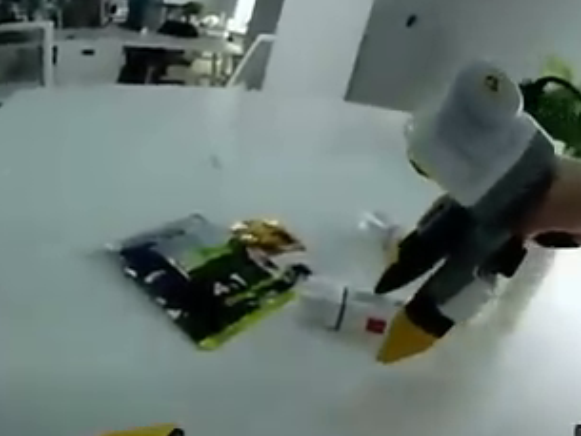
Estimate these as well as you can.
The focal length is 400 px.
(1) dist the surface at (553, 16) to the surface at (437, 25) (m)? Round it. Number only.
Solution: 1.1
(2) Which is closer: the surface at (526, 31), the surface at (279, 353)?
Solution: surface at (279, 353)
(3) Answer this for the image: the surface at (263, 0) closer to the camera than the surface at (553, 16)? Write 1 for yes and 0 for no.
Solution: 0
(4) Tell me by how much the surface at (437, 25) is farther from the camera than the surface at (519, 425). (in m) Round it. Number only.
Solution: 2.7
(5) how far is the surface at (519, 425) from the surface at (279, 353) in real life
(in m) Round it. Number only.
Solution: 0.2
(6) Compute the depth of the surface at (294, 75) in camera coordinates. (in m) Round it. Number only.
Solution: 2.9
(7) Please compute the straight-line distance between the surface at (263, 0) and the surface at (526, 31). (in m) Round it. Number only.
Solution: 2.0
